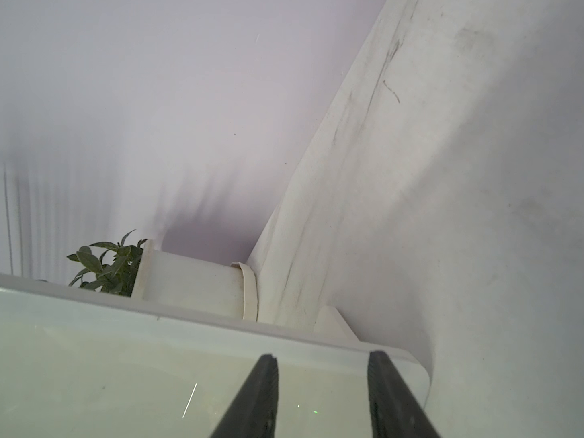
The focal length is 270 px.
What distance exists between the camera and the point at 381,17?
257mm

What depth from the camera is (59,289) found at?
0.377ft

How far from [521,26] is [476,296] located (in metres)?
0.14

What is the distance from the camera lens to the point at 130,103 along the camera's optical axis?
0.32 m

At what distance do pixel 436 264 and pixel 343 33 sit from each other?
0.869 ft

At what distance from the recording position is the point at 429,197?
0.16 meters

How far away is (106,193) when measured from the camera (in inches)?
15.19

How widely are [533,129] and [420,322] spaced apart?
11.0 centimetres

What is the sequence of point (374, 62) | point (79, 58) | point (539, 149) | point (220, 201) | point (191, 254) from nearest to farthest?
1. point (539, 149)
2. point (374, 62)
3. point (79, 58)
4. point (220, 201)
5. point (191, 254)

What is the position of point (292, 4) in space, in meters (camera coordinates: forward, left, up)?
(0.275, -0.002, 0.206)

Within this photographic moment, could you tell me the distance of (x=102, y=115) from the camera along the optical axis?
323 millimetres

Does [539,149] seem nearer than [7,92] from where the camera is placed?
Yes

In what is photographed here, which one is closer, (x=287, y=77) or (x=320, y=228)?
(x=320, y=228)

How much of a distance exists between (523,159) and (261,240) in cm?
34.8

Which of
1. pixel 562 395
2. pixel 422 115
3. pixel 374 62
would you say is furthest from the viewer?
pixel 374 62

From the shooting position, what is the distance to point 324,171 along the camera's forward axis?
0.29 metres

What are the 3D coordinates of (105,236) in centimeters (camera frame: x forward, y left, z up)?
(42.9, 27.1, -2.3)

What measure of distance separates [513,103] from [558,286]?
87 mm

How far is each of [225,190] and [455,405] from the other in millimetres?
355

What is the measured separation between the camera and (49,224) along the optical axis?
1.327 feet

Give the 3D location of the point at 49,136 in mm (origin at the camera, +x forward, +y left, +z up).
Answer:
(332, 269, 87)

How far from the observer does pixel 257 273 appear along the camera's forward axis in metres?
0.40

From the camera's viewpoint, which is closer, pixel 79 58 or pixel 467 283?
pixel 467 283
